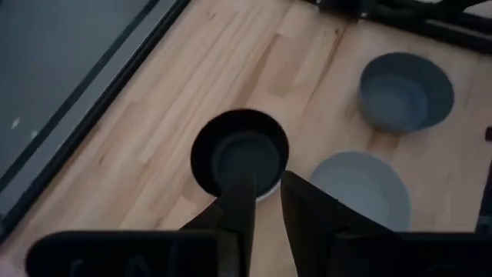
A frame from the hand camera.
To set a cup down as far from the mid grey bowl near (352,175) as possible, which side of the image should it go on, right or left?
left
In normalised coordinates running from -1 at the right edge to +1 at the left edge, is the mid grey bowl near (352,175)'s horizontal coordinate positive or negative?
negative
